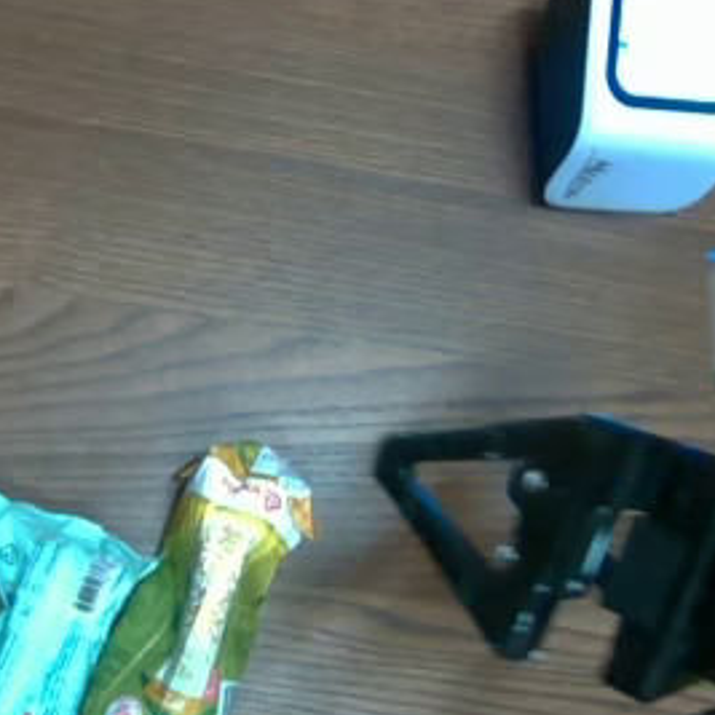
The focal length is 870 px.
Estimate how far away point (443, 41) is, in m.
0.468
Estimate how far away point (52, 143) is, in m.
0.421
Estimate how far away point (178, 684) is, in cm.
34.6
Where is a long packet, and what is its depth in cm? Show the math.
Location: (172, 668)
Endpoints: (140, 586), (256, 637)
Size in pixels = sqrt((256 - 140)^2 + (637 - 586)^2) = 127 px
Real size: about 5.3 cm
Distance from the camera = focal length * real size / size in pixels = 870 * 5.3 / 127 = 36.3 cm
